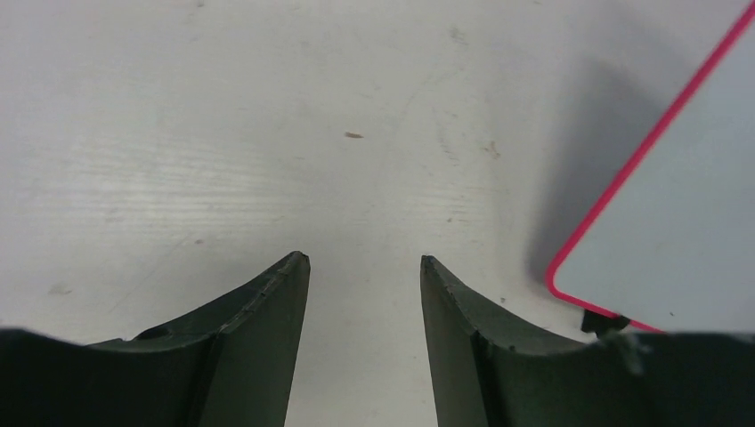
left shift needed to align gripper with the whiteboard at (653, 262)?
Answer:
no
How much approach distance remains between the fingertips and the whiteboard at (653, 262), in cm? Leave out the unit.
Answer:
9.6
